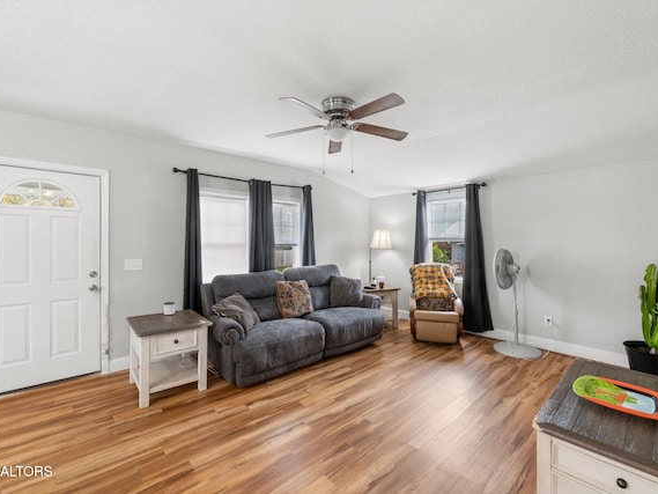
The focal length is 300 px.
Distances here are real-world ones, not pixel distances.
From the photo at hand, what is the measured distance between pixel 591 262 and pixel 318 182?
3.71 metres

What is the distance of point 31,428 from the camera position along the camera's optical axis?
6.94 ft

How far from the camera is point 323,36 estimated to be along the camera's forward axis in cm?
174

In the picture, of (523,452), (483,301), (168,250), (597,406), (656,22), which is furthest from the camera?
(483,301)

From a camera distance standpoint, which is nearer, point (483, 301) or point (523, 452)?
point (523, 452)

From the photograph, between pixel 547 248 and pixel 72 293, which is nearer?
pixel 72 293

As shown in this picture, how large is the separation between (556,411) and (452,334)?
284cm

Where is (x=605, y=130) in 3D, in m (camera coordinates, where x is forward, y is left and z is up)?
(2.91, -2.56, 1.08)

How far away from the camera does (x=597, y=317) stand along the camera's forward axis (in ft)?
11.9

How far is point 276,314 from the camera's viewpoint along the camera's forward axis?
144 inches

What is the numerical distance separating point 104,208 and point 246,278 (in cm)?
163

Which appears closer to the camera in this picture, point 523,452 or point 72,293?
point 523,452

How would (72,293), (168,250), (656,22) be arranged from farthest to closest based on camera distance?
(168,250)
(72,293)
(656,22)

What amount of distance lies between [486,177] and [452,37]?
9.60ft

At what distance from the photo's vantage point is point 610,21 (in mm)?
1677

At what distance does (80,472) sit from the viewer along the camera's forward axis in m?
1.73

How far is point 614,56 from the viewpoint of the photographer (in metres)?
1.96

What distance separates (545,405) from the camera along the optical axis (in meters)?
1.30

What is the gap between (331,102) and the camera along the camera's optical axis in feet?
7.65

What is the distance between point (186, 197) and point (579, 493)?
377 cm

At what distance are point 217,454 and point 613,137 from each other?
14.2ft

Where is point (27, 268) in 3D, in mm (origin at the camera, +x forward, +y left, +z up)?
(2630, 2735, -199)

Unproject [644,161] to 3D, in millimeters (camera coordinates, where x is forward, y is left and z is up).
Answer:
(3368, -3365, 915)
